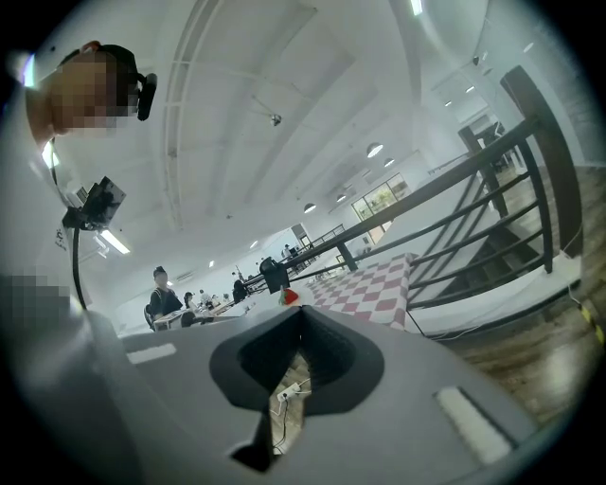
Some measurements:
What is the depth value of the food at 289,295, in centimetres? 30.4 centimetres.
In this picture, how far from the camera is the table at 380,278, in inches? 28.9 inches.
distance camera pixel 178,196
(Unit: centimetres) 283.7 centimetres.
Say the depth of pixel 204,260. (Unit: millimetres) 4924 millimetres.
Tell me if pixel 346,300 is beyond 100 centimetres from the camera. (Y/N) N.
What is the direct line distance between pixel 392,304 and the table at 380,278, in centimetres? 26.3 centimetres.
